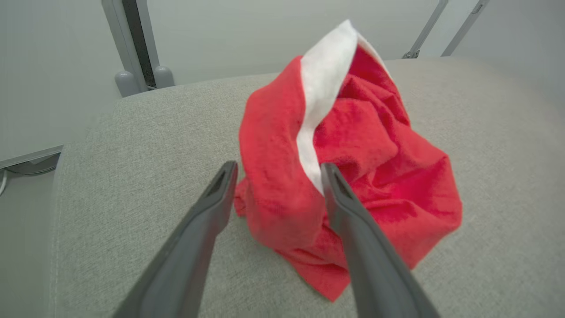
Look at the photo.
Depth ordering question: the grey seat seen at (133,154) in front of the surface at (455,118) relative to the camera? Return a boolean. true
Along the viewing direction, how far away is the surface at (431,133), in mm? 279 mm from the camera.
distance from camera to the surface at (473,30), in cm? Approximately 81 cm.
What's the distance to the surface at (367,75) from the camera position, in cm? It's 13 cm away.
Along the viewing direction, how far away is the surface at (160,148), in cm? 21 cm from the camera.
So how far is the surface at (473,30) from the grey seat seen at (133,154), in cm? It comes to 119 cm.
